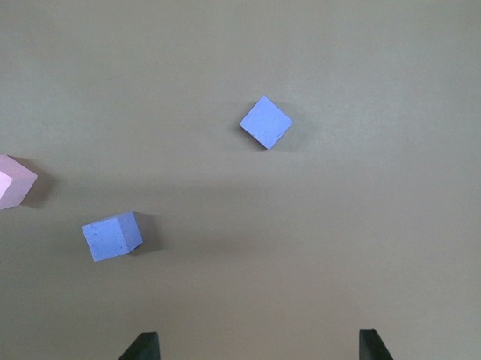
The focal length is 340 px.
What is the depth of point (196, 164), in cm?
58.7
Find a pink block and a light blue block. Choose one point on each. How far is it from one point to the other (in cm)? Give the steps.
Pink block: at (16, 179), depth ≈ 52.2 cm
Light blue block: at (266, 122), depth ≈ 52.9 cm
Gap in the image plane ≈ 39.8 cm
Depth gap = 52.9 − 52.2 = 0.7 cm
Straight-line distance = √(gap in the image plane² + depth gap²) = √(39.8² + 0.7²) = 39.8 cm
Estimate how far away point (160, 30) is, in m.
0.542
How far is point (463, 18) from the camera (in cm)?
56.2
